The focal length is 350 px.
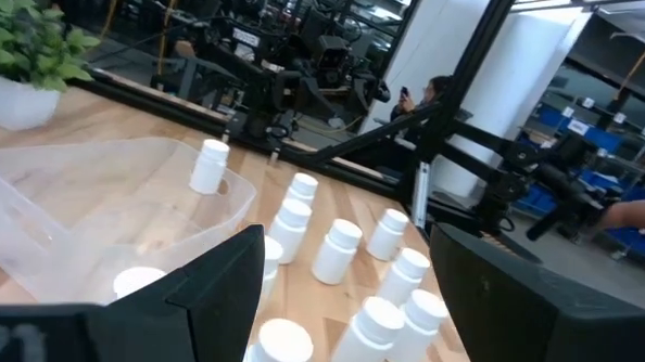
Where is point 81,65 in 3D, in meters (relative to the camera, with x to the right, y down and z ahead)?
(-0.311, -0.150, 0.447)

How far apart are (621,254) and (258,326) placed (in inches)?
269.05

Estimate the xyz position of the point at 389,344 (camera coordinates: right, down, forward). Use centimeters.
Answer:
(5.3, 13.1, 28.2)

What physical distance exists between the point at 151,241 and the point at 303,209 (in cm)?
16.4

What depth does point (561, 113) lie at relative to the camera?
11.393ft

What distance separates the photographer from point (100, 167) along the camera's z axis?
0.394 meters

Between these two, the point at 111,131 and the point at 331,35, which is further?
the point at 331,35

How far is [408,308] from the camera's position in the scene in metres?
0.331

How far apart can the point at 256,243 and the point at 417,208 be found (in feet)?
2.319

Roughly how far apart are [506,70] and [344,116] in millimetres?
2836

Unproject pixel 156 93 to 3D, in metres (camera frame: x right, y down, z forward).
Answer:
(-0.389, -0.205, 0.817)

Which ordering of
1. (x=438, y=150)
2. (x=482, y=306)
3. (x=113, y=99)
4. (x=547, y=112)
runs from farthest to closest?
1. (x=547, y=112)
2. (x=438, y=150)
3. (x=113, y=99)
4. (x=482, y=306)

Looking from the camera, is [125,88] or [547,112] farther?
[547,112]

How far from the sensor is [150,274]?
0.224 meters

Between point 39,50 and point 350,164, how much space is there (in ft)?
2.104

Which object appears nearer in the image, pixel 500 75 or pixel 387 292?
pixel 387 292

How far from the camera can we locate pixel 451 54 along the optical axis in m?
2.885

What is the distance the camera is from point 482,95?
298.9 centimetres

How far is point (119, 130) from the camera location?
57.3cm

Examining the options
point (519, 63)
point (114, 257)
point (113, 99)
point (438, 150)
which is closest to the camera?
point (114, 257)

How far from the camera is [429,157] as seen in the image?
0.797 meters

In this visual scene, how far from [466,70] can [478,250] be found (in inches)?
28.44

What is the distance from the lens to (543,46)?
273.3cm
